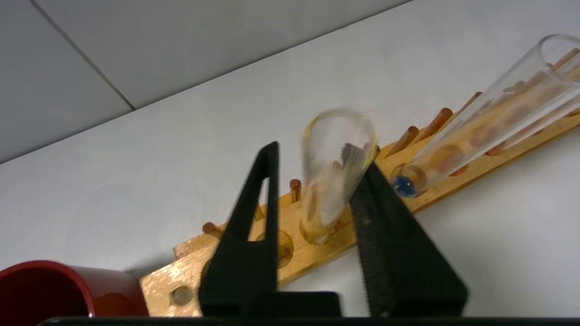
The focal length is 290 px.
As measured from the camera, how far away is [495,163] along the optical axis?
176 millimetres

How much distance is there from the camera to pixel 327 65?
318mm

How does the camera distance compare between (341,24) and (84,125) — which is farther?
(341,24)

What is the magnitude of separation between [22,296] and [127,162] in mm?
135

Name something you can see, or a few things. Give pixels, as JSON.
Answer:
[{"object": "clear tube", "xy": [337, 158]}]

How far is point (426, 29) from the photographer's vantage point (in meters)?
0.333

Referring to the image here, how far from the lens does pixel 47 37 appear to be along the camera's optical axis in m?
0.211

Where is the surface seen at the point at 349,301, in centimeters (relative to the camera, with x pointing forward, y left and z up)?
(22.3, -4.8, -10.8)

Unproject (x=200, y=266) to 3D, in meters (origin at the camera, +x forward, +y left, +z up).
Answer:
(0.155, 0.046, -0.057)

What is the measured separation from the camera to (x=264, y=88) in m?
0.310

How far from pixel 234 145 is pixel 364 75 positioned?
15.6 cm

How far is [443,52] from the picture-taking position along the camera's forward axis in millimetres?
318

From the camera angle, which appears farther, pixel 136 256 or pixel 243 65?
pixel 243 65

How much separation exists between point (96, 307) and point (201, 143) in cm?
16.6

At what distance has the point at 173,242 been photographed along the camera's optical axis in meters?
0.249

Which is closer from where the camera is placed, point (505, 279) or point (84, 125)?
point (505, 279)

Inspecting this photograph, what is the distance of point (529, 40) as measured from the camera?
0.319 metres

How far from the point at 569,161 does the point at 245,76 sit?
0.318 metres
